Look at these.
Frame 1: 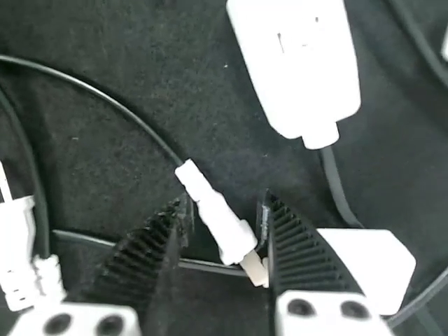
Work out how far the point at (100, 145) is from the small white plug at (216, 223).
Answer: 0.053 m.
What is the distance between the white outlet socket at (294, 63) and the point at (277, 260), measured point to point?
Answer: 0.060 m.
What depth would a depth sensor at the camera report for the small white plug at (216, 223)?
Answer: 0.125 m.
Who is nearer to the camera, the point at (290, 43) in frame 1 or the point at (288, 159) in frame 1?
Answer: The point at (290, 43) in frame 1.
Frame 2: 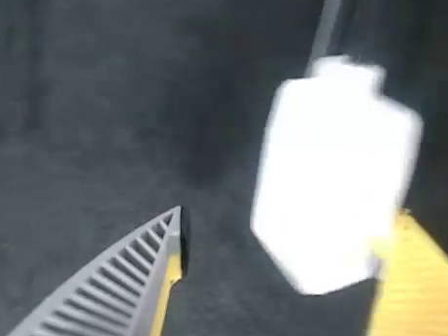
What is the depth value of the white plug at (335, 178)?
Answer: 0.103 m.
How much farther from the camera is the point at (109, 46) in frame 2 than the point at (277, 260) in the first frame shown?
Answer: 0.034 m.
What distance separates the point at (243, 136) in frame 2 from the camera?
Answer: 0.133 m.
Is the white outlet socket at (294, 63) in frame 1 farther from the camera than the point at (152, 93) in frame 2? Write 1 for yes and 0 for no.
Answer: 0
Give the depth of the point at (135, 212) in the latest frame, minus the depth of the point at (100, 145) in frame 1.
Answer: 0.021 m.
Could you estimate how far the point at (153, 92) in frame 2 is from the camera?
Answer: 0.130 m.
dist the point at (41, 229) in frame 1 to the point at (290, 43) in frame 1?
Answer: 0.117 m.
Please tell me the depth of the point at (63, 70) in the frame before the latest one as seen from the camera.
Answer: 0.111 m.
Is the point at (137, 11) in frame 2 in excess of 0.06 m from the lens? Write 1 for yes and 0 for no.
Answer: 1
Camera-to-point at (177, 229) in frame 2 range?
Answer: 0.111 m.
